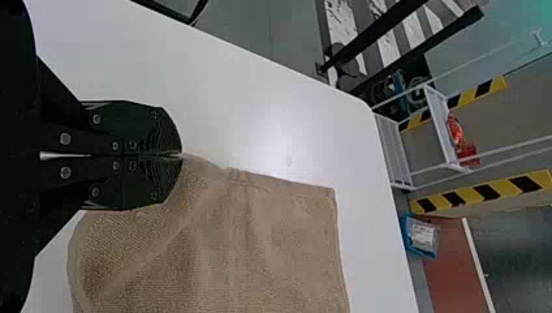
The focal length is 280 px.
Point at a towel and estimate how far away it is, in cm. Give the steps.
Pixel: (228, 249)
Endpoints: (74, 234), (337, 234)
Size in the image = 337 - 74 = 263 px
Actual size ≈ 29.9 cm
Depth = focal length × actual size / size in the image = 280 × 29.9 / 263 = 31.8 cm
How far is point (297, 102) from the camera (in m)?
0.446
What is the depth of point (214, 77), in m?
0.364
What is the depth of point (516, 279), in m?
2.800
